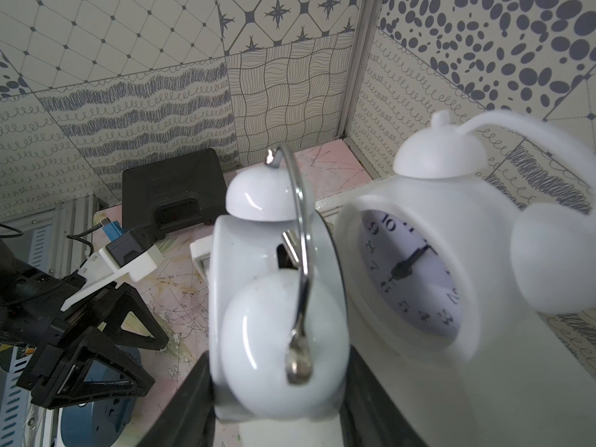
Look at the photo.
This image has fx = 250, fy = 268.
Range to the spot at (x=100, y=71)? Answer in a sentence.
Seen from the camera, the spot at (x=100, y=71) lies at a depth of 41.7 cm.
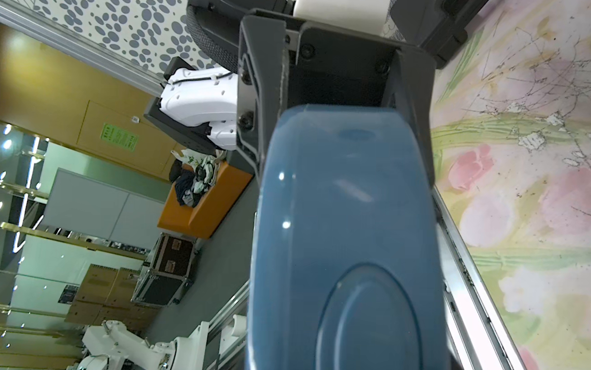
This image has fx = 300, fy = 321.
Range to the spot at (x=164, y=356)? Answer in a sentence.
Seen from the camera, the spot at (x=164, y=356) lies at a depth of 90.2 cm.
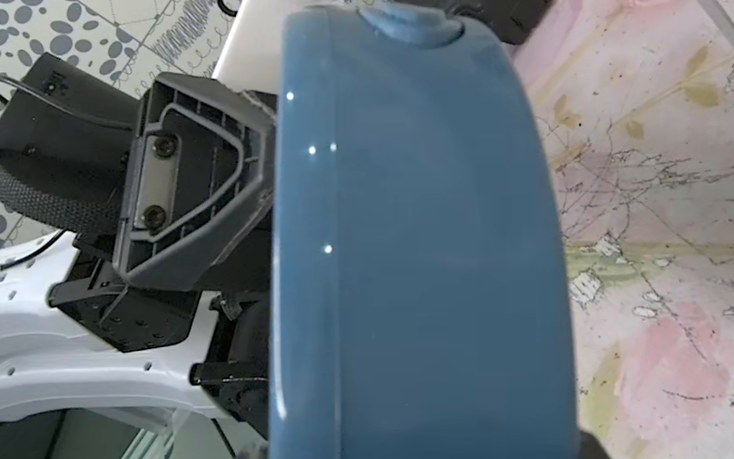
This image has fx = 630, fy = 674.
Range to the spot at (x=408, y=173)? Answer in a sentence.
Seen from the camera, the spot at (x=408, y=173) lies at a depth of 8.4 cm.
